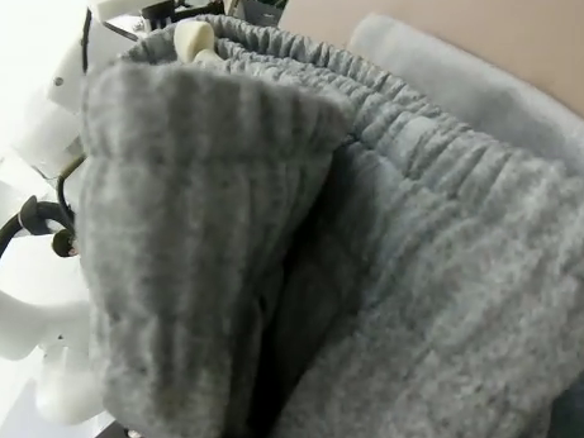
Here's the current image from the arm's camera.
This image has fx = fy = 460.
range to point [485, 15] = 0.19 m
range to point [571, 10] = 0.14 m
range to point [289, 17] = 0.60 m
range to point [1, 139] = 3.23 m
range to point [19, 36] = 3.03 m
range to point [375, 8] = 0.32 m
